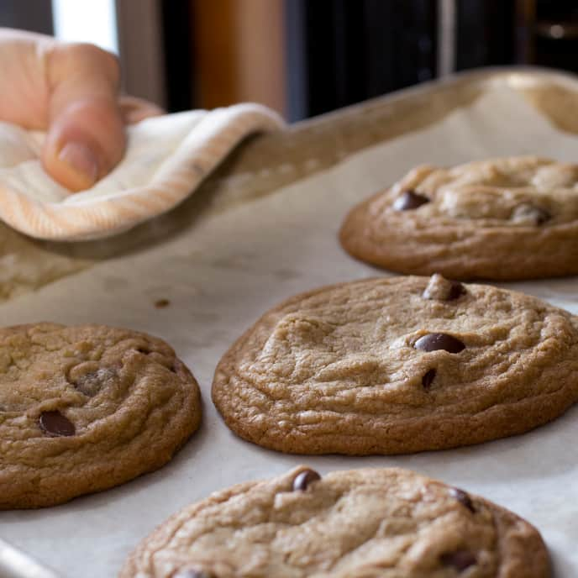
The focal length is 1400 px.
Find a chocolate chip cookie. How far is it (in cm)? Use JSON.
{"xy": [342, 533], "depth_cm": 29.0}
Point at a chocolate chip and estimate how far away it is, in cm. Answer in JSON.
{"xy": [438, 343], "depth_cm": 34.9}
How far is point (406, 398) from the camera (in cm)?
33.6
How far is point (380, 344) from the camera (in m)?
0.36
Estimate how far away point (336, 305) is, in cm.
38.2
